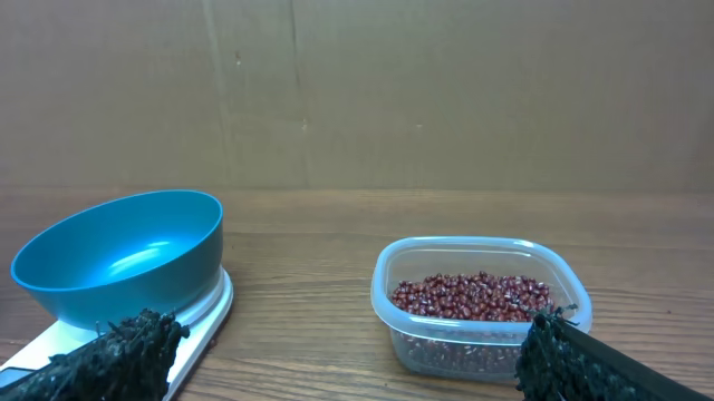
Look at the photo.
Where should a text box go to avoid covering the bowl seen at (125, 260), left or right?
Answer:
right
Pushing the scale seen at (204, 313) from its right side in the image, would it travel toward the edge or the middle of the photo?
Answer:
the edge
